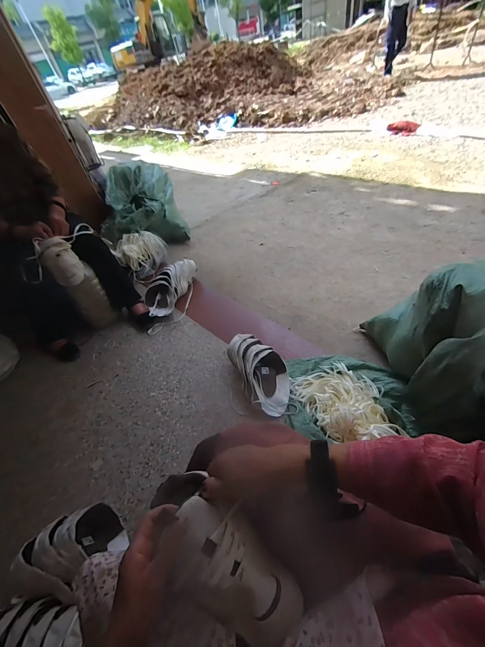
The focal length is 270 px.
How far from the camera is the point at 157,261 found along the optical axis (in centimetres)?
168.9

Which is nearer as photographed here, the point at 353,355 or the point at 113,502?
the point at 113,502

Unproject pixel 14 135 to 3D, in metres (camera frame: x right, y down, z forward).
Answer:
(-1.050, -0.867, 1.244)

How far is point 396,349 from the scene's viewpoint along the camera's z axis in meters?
0.894

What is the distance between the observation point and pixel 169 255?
1.804m

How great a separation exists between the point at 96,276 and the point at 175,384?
2.168 feet

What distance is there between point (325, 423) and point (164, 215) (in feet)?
5.365

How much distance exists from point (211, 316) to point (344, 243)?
40.31 inches

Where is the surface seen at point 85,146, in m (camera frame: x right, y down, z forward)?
(-1.104, -1.238, 1.892)

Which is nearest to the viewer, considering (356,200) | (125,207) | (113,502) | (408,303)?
(113,502)

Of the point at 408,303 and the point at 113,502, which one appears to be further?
the point at 408,303

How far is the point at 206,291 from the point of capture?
147.4cm

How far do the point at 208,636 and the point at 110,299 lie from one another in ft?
4.242

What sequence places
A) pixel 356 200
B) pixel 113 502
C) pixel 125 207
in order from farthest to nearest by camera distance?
pixel 356 200 > pixel 125 207 > pixel 113 502

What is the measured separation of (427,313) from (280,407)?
0.530 metres

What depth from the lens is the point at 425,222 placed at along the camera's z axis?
182.7 cm

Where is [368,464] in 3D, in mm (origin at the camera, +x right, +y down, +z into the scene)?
(145, 162, 309)

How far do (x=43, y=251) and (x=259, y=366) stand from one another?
99.9 centimetres

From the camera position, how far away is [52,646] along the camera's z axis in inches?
22.88

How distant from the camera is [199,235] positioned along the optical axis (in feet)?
6.442

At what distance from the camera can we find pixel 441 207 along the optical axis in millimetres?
1950

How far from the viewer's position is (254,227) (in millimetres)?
2041
